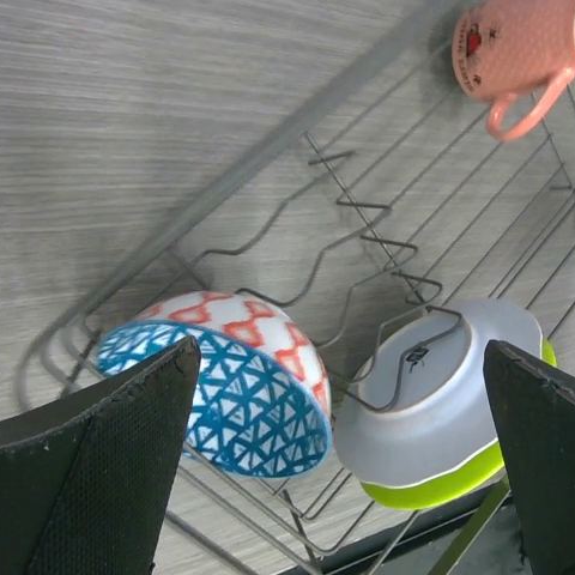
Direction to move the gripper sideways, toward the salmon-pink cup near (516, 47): right.
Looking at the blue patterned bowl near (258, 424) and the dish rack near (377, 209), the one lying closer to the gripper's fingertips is the blue patterned bowl.
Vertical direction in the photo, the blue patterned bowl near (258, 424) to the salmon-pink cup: up.
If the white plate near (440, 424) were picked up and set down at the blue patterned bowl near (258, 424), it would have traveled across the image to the left.
